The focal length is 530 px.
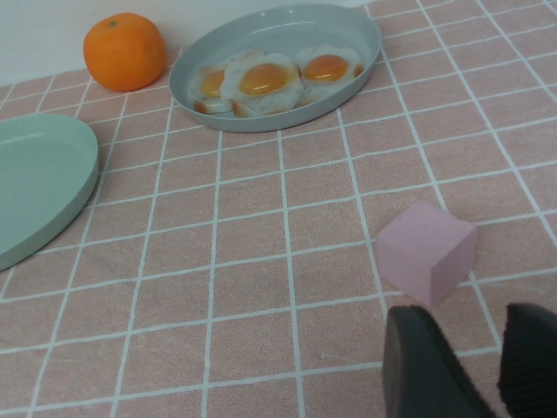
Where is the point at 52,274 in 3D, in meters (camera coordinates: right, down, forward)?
(-0.153, 0.044, 0.351)

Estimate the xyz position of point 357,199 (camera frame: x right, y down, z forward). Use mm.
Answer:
(52, -6, 351)

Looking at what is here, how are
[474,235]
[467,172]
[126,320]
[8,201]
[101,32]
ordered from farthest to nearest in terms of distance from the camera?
1. [101,32]
2. [8,201]
3. [467,172]
4. [126,320]
5. [474,235]

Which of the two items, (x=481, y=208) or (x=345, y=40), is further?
(x=345, y=40)

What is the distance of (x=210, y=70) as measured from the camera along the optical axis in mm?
509

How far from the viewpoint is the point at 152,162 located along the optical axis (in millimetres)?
426

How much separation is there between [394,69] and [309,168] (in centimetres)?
14.0

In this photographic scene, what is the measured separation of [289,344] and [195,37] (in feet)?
1.321

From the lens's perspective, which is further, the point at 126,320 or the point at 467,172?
the point at 467,172

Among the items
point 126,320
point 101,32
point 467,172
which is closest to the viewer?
point 126,320

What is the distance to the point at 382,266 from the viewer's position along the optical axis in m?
0.290

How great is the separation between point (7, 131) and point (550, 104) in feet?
1.495

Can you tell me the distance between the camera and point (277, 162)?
1.299 ft

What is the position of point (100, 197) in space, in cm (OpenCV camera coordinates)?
(-13.9, -0.9, 40.5)

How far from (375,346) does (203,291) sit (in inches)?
4.24

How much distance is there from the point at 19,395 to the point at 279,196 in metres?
0.200

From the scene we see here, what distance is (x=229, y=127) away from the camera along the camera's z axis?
42.9cm

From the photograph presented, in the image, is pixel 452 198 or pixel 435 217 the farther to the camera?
pixel 452 198

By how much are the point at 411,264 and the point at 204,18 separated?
0.401m

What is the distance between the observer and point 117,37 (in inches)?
19.27

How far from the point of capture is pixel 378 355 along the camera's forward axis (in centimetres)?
26.6

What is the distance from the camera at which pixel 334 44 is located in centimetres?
50.6

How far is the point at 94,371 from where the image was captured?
28.9 centimetres
